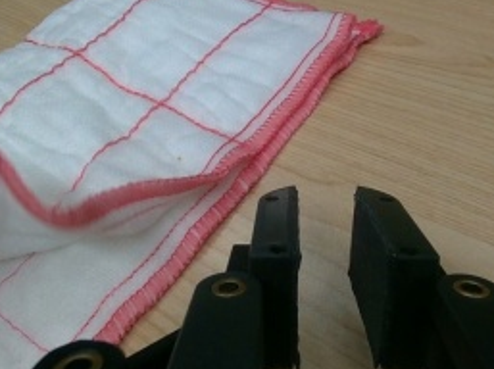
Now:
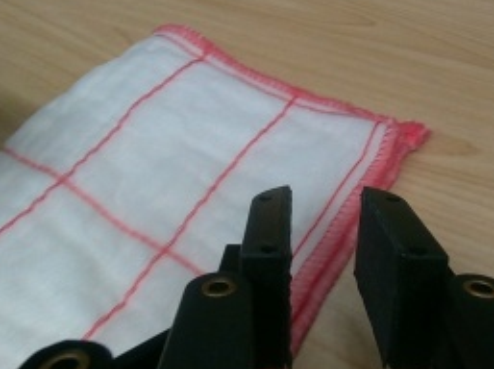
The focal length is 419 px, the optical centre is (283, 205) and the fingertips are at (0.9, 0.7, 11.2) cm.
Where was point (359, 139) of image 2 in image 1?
[322, 25]
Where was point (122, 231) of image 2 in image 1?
[127, 92]
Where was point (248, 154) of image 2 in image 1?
[231, 38]
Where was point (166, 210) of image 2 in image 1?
[162, 77]
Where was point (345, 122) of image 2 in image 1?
[310, 15]
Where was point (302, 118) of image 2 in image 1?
[276, 16]
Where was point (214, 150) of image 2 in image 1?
[202, 35]
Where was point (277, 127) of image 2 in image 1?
[255, 22]
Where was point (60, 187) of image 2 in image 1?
[75, 58]
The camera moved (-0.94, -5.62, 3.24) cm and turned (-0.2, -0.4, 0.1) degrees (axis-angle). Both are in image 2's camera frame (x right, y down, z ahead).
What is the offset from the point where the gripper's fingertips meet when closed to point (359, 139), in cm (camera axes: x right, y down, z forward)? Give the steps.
In image 1: (322, 25)
Lens distortion: small
Without the rotation = (322, 25) rotated by (0.2, 0.4, -0.1) degrees = (325, 23)
Disparity in y = 23 - 139 = -116 px
Pixels from centre = 23 - 205 = -182 px
Depth = (focal length * move down - pixels from centre * move ahead) / disparity = (419 * (-5.62) - (-182) * 3.24) / (-116) = (-2354.78 - (-589.68)) / (-116) = -1765.1 / (-116) = 15.2 cm
Right of the camera = (x - centre x) * depth / focal length = (359 - 283) * 15.2 / 419 = 2.8 cm
Down from the camera = (y - centre y) * depth / focal length = (139 - 205) * 15.2 / 419 = -2.4 cm
From the fingertips = (right, down, depth) - fingertips = (2.8, -2.4, 15.2) - (0.9, 0.7, 11.2) = (1.9, -3.1, 4.0) cm
Would the fingertips close on that exact spot? no
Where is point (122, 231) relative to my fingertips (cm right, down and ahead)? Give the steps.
In image 1: (127, 92)
Lens distortion: small
Without the rotation = (127, 92) rotated by (0.2, 0.4, -0.1) degrees = (130, 91)
Disparity in y = 91 - 231 = -140 px
Pixels from centre = 91 - 205 = -114 px
Depth = (focal length * move down - pixels from centre * move ahead) / disparity = (419 * (-5.62) - (-114) * 3.24) / (-140) = (-2354.78 - (-369.36)) / (-140) = -1985.42 / (-140) = 14.2 cm
Right of the camera = (x - centre x) * depth / focal length = (122 - 283) * 14.2 / 419 = -5.5 cm
Down from the camera = (y - centre y) * depth / focal length = (231 - 205) * 14.2 / 419 = 0.9 cm
From the fingertips = (right, down, depth) - fingertips = (-5.5, 0.9, 14.2) - (0.9, 0.7, 11.2) = (-6.4, 0.2, 3.0) cm
Would the fingertips close on that exact spot? no
